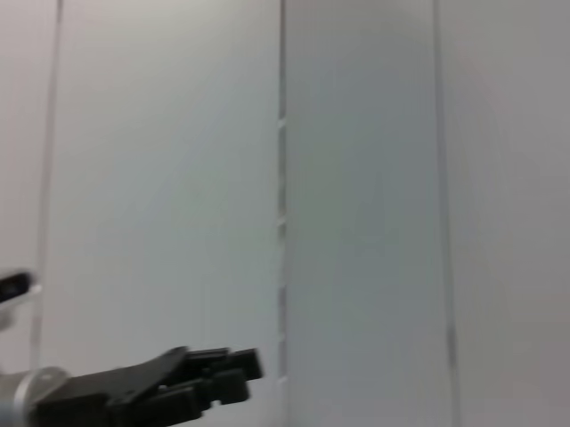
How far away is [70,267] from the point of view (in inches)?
30.54

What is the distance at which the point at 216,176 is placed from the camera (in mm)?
861

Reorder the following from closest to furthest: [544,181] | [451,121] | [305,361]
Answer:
[544,181]
[451,121]
[305,361]

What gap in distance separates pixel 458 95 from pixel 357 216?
222 mm

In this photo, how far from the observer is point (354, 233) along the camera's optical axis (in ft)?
2.656

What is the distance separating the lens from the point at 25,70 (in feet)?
2.488

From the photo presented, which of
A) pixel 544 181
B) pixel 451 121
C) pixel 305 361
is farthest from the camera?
pixel 305 361

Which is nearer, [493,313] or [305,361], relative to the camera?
[493,313]

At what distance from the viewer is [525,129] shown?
0.628m

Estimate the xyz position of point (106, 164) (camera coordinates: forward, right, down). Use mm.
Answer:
(799, -272, -75)

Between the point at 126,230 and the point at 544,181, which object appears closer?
the point at 544,181

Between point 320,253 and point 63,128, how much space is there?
1.383 ft

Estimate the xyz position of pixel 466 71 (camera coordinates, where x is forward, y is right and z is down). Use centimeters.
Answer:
(70.5, 22.7, -18.6)

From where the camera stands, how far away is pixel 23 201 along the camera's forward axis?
0.762 meters

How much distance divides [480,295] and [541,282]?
0.257ft

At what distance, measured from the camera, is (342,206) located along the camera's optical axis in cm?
83.0

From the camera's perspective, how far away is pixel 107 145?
0.799 m

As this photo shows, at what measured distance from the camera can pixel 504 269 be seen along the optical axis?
2.072 ft

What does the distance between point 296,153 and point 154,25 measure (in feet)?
0.965

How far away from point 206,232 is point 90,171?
0.192 m

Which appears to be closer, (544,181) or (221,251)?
(544,181)

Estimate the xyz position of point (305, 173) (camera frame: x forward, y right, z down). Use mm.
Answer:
(887, 23, -69)

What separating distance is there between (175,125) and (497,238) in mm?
493
